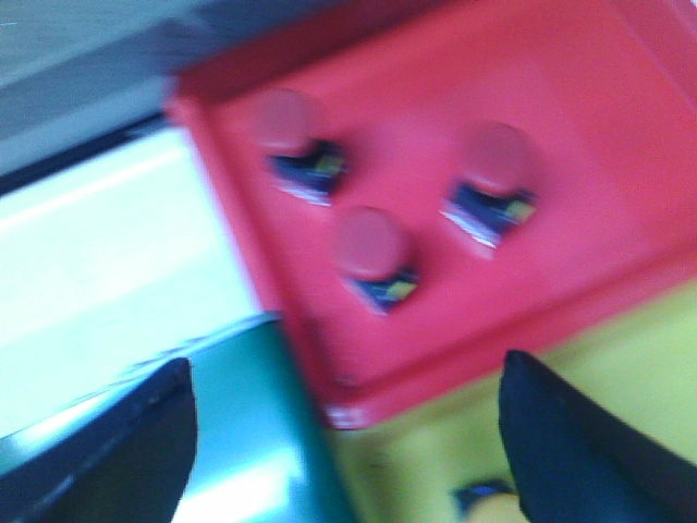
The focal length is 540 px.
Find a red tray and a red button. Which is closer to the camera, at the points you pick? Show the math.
Red tray: pixel (586, 75), depth ≈ 36.4 cm
Red button: pixel (374, 245), depth ≈ 26.1 cm
Depths: 26.1 < 36.4
Answer: red button
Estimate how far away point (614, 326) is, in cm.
30.5
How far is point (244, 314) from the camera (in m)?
0.336
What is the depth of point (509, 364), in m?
0.109
